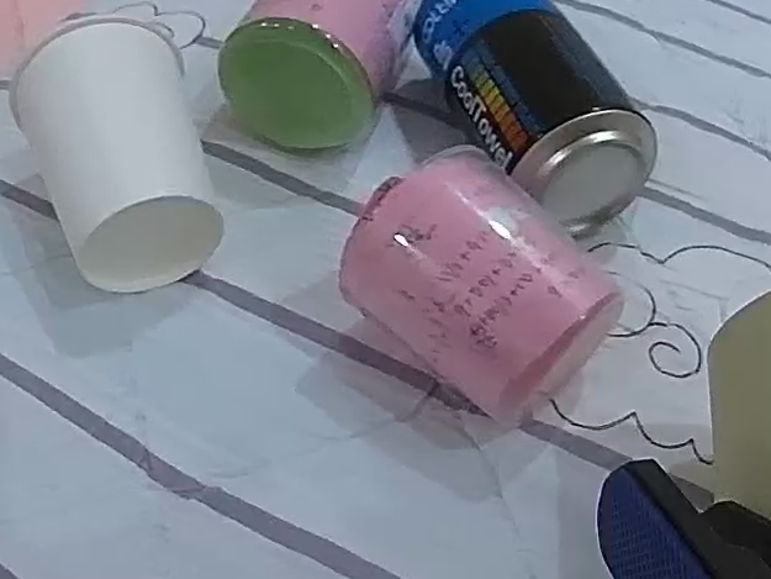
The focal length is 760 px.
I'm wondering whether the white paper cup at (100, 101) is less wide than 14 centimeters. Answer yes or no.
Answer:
yes
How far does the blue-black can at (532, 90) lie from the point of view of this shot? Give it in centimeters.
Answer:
25.4 centimeters
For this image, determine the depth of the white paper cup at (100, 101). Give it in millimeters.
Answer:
259 millimeters
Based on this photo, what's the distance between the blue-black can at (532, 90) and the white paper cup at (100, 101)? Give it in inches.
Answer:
6.0 inches
